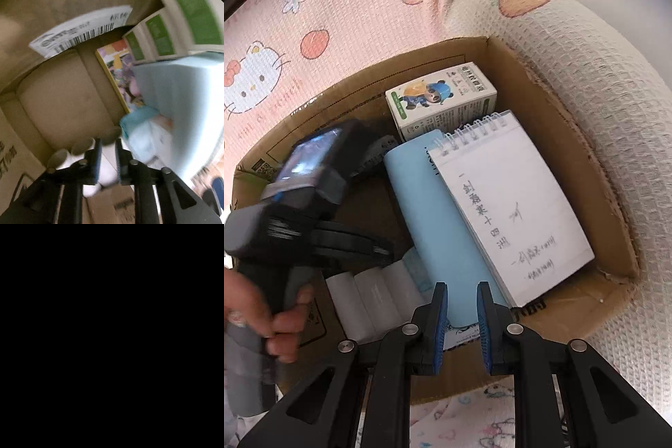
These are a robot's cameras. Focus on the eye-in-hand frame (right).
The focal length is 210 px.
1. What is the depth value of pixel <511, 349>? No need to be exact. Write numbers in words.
Sixty-six millimetres.
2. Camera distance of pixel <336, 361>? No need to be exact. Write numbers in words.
Fifty-three millimetres.
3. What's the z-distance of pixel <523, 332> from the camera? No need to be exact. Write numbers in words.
Seventy millimetres.
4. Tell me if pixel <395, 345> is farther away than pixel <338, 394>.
Yes.
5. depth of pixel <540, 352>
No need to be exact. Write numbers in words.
Fifty-seven millimetres.
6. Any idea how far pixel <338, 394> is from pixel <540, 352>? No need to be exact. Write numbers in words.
Sixty-six millimetres.
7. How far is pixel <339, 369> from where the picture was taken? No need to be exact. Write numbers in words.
Fifty millimetres.
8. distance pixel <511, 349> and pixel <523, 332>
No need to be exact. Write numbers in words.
Eight millimetres.
